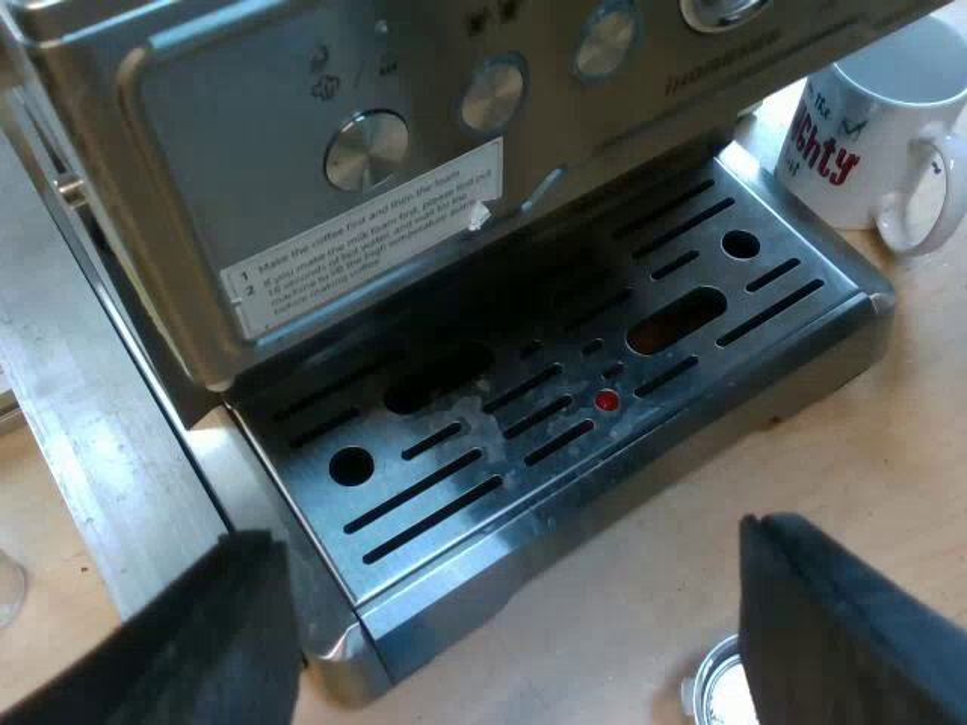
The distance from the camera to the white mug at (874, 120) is 18 inches.
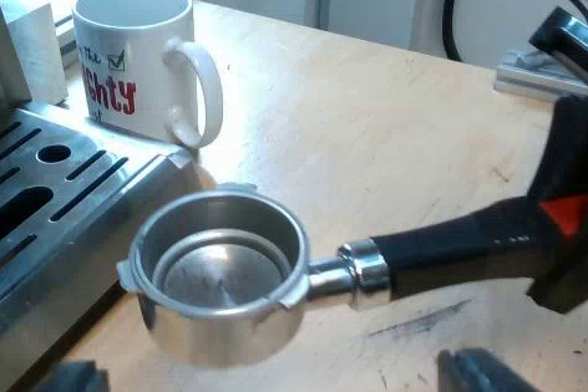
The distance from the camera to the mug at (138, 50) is 19 inches.
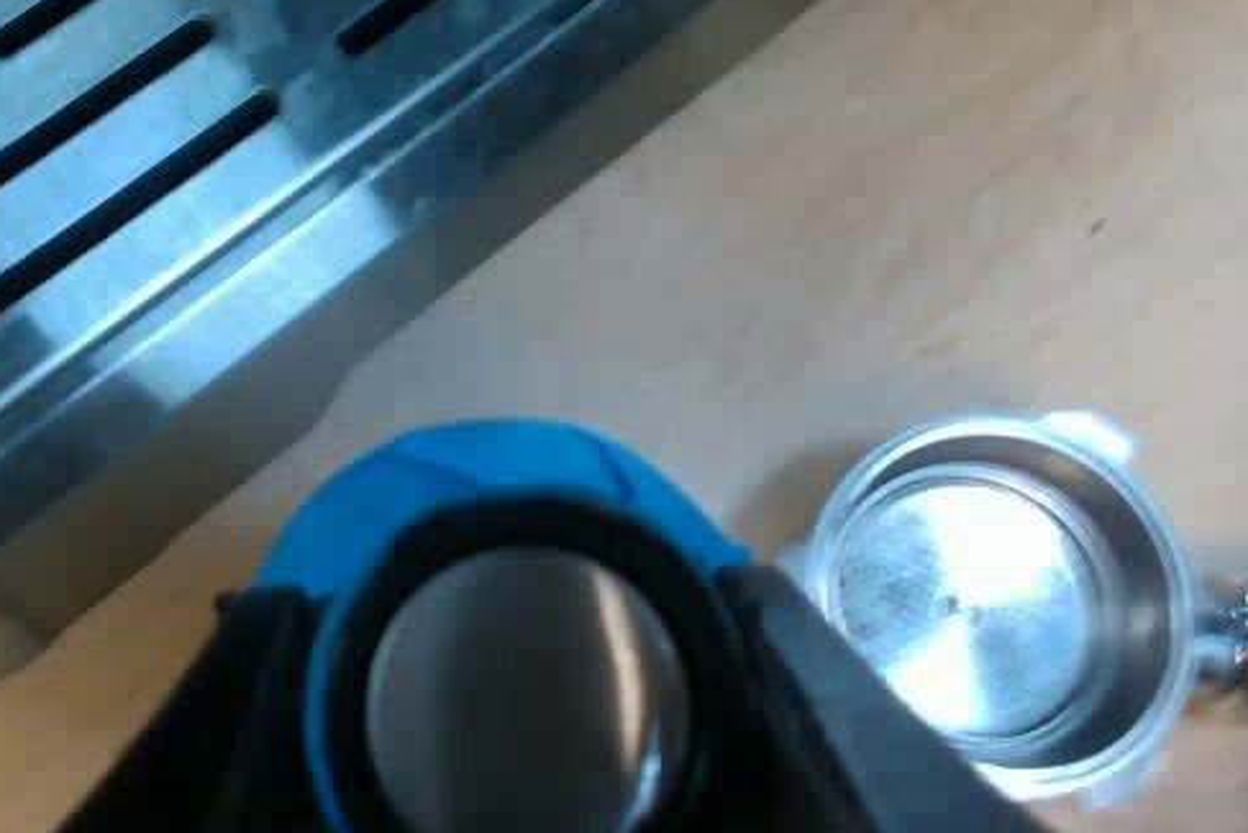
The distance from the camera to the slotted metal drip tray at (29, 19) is 9 inches.
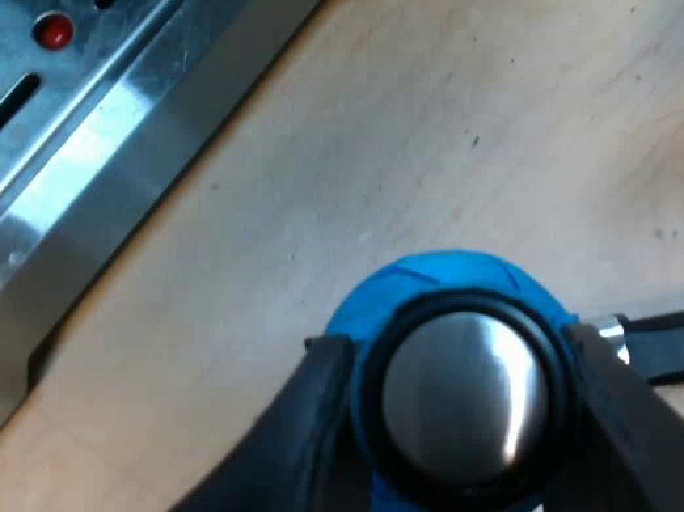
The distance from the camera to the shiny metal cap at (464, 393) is 3 inches.
